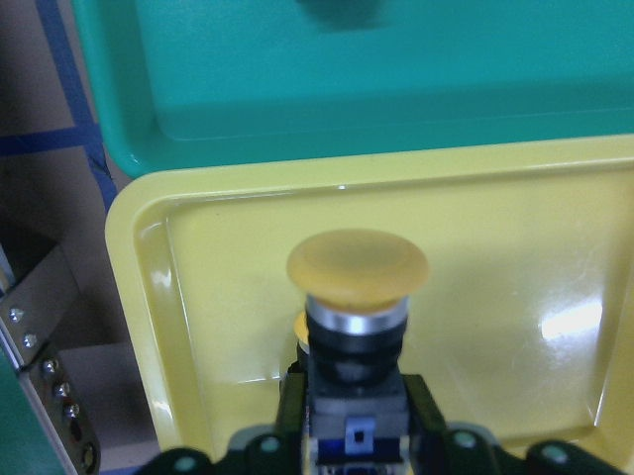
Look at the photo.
Prompt: Quick check: is the gripper on the right side of the green tray seen at (x=214, y=81)? Reply YES or NO.
Response: YES

Prompt: Tell me if the fingertips are on the left or right side of the yellow tray seen at (x=520, y=332) as seen in the image.
Response: left

Prompt: Relative to the photo, should the green tray seen at (x=214, y=81) be pushed down or up so it arrives at the yellow tray seen at (x=520, y=332)?
Response: down

Prompt: i'm wondering: would 11 centimeters forward leave the fingertips short of the green tray seen at (x=214, y=81)? Reply YES or NO.
Response: NO

